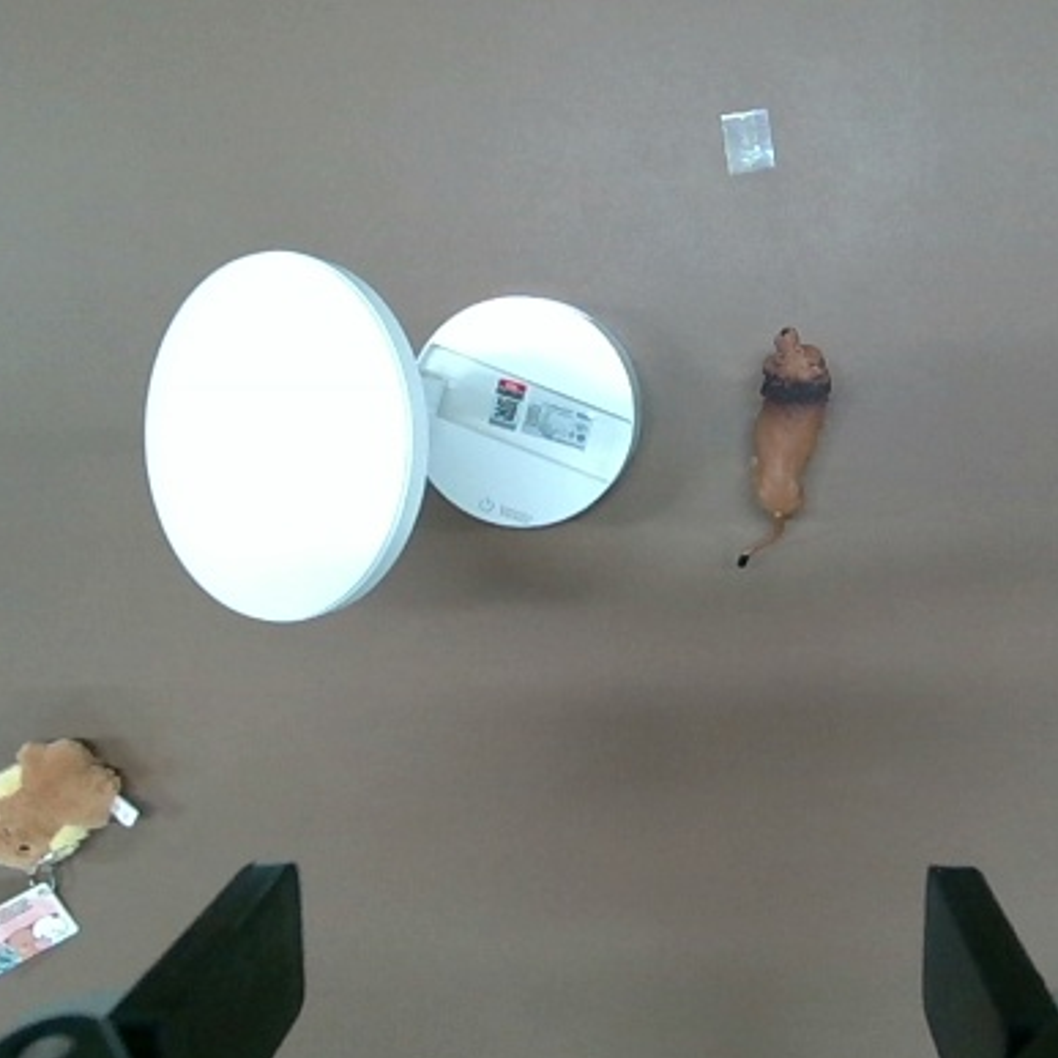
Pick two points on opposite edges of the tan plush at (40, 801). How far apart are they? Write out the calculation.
Actual size ≈ 5.7 cm
Endpoints: (9, 767), (78, 844)
Size in pixels = √((78 − 9)² + (844 − 767)²) = 103 px
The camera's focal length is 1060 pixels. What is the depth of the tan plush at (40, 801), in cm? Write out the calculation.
Depth = focal length × actual size ÷ size in pixels = 1060 × 5.7 ÷ 103 = 58.7 cm
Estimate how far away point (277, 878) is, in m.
0.142
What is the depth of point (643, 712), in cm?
59.1
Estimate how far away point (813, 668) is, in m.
0.581
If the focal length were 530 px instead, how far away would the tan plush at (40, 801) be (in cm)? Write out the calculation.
Depth = focal length × actual size ÷ size in pixels = 530 × 5.7 ÷ 103 = 29.3 cm
